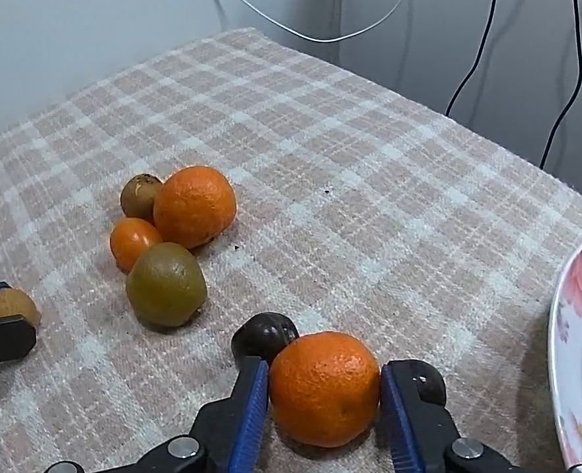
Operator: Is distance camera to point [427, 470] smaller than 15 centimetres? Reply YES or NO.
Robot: YES
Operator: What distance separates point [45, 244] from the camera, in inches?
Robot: 7.5 inches or so.
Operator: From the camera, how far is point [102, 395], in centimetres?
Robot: I'd say 13.6 centimetres.
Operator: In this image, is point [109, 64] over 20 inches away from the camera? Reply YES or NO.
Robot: NO
